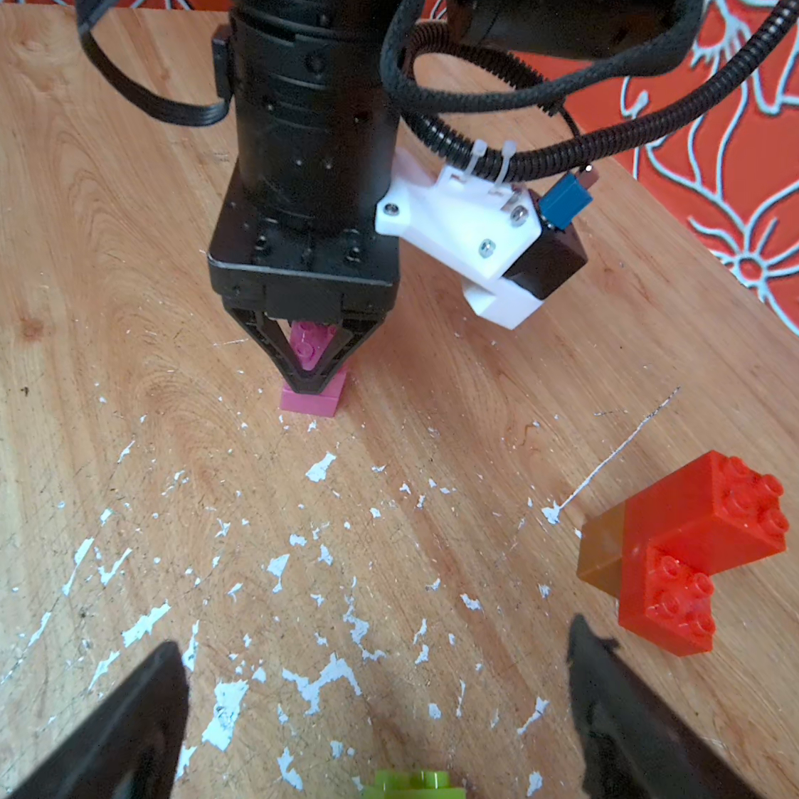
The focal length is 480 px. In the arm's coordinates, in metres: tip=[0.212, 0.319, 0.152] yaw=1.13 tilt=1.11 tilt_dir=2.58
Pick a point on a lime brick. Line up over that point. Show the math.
Lime brick: at (416, 797)
Going straight down, the gripper lands at: (300, 719)
Error right in the image ~ 0.042 m
Error up in the image ~ -0.023 m
Image right, in the arm's axes = (cos(yaw), sin(yaw)) = (cos(1.13), sin(1.13)) = (0.427, 0.904)
Image up, in the arm's axes = (-sin(yaw), cos(yaw)) = (-0.904, 0.427)
Move = error right * image right + error up * image up = 0.042 * (0.427, 0.904) + (-0.023) * (-0.904, 0.427) = (0.039, 0.028) m
Target = tip + move = (0.212, 0.319) + (0.039, 0.028) = (0.251, 0.347) m
Distance to move = sqrt(0.039**2 + 0.028**2) = 0.048 m
Lined up before moving (within 0.02 m)? 0.048 >= 0.02, so no
